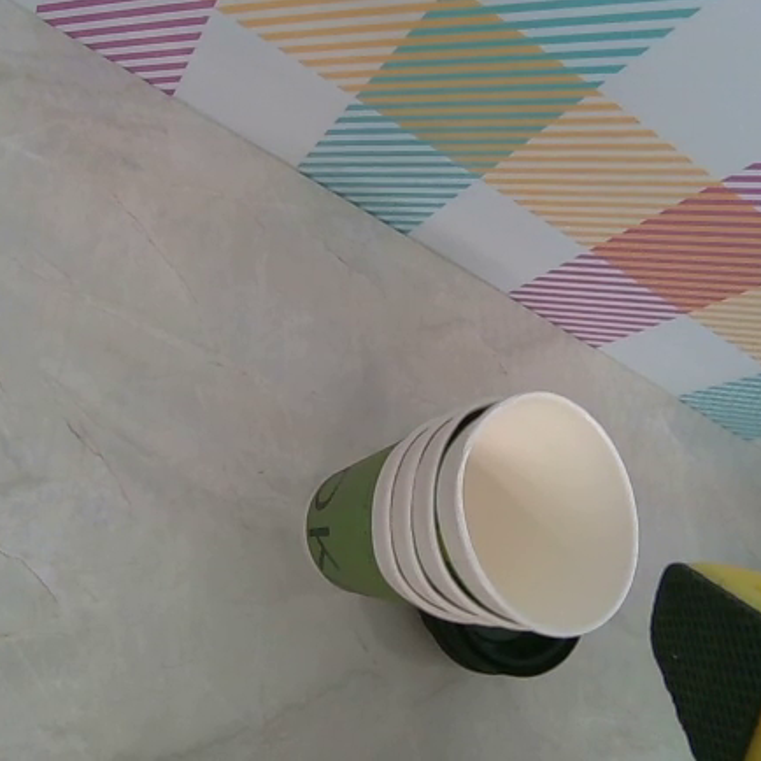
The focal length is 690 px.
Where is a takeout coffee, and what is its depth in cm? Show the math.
Pixel: (511, 649)
Opposite edges: (436, 639), (562, 662)
Size in pixels = √((562 - 436)² + (662 - 639)²) = 128 px
Physical size ≈ 6.7 cm
Depth = focal length · physical size / size in pixels = 690 · 6.7 / 128 = 36.1 cm
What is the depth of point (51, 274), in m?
0.355
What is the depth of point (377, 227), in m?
0.460
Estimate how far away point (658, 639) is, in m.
0.094
